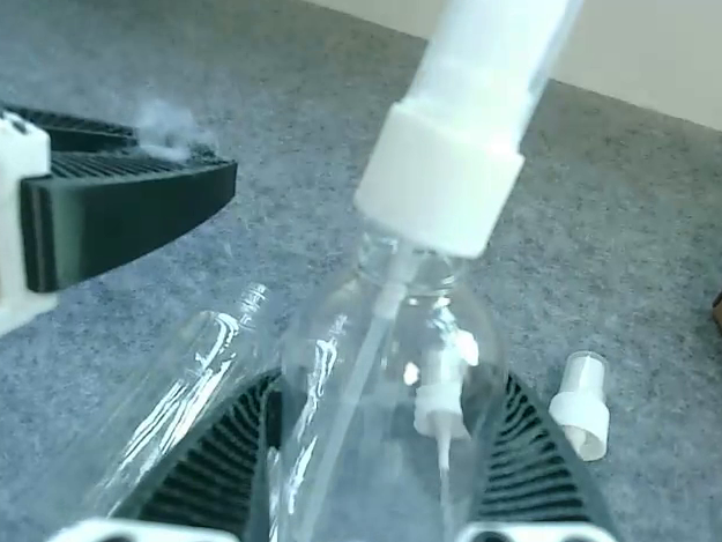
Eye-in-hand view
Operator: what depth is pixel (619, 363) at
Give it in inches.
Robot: roughly 9.1 in
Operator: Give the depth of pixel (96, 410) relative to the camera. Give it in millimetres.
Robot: roughly 212 mm
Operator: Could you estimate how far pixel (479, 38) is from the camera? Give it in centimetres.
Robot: roughly 6.7 cm
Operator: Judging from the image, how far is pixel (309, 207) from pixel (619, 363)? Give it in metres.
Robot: roughly 0.183 m
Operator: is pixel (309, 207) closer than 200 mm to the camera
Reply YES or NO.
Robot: NO
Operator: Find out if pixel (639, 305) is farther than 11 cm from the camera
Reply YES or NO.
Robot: YES
